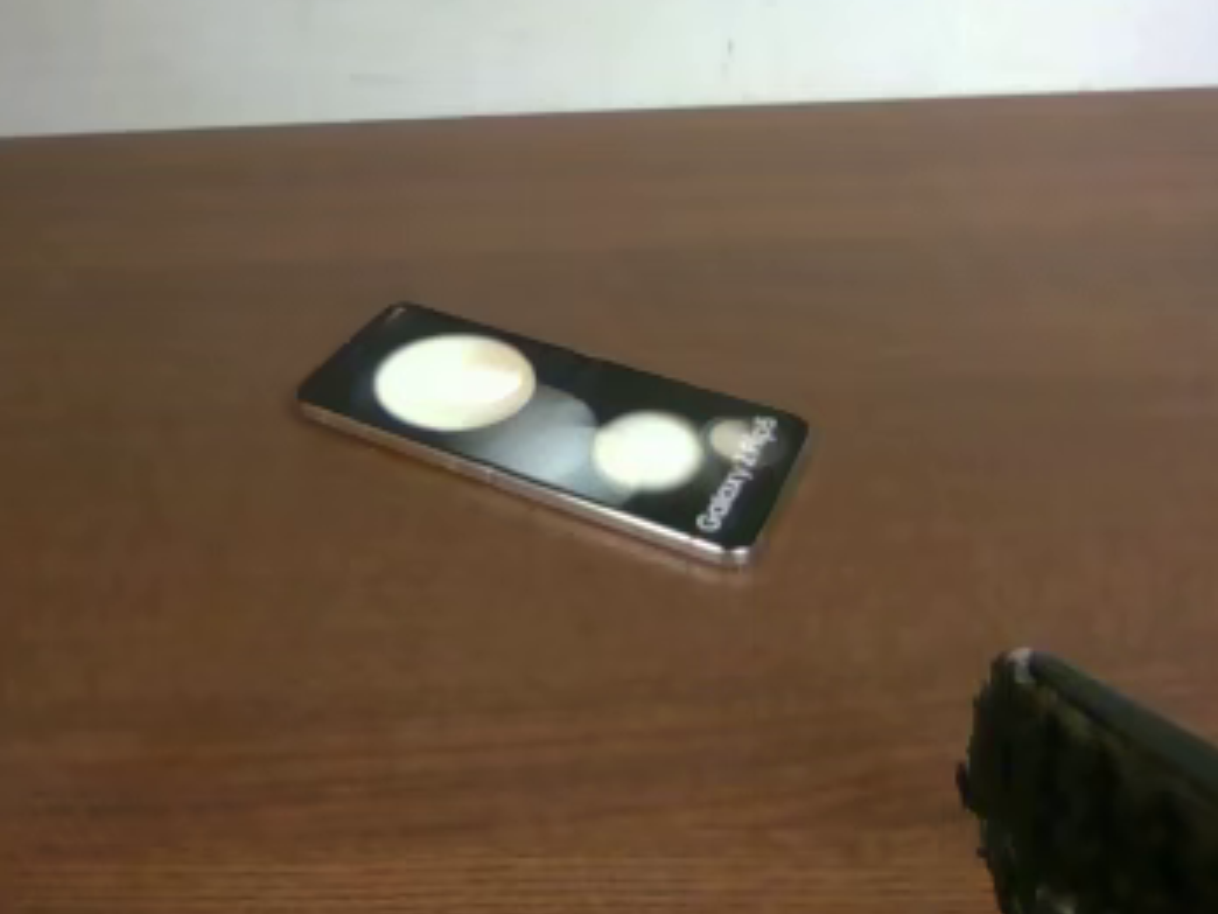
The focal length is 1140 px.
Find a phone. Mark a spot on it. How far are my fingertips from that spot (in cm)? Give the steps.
Where the fingertips would meet: pixel (451, 706), depth ≈ 9.5 cm
Phone: pixel (659, 457), depth ≈ 36.4 cm
Ahead = object depth - fingertip depth = 36.4 - 9.5 = 26.9 cm
Right of the fingertips ≈ 6.4 cm
Down from the fingertips ≈ 1.5 cm
Total distance = sqrt(ahead^2 + right^2 + down^2) = sqrt(26.9^2 + 6.4^2 + 1.5^2) = 27.7 cm
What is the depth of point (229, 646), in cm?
31.7
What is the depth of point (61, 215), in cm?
54.6
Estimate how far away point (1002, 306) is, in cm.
44.2
